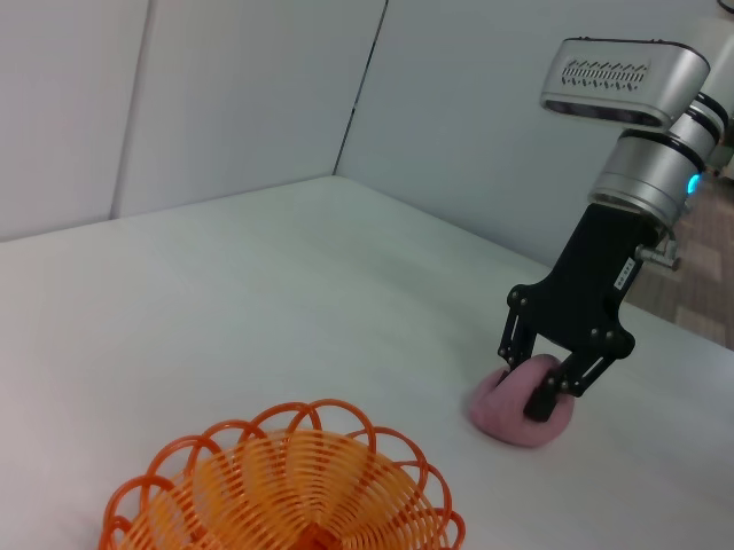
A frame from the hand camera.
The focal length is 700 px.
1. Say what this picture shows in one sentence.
A robot arm with a black gripper is holding a soft-looking pink object on a white table, with an orange woven basket in the foreground.
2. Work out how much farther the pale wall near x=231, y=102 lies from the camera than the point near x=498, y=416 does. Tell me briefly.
The pale wall near x=231, y=102 is farther by 21.1 centimetres.
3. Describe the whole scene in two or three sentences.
An orange woven basket with a looped rim sits at the bottom of the view on a plain white surface, partly cut off by the edge of the picture. To the right, a silver and black robot arm reaches down and grips a rounded pink object. Pale grey-white panels stand behind the table, and a brownish floor is partly visible at the far right.
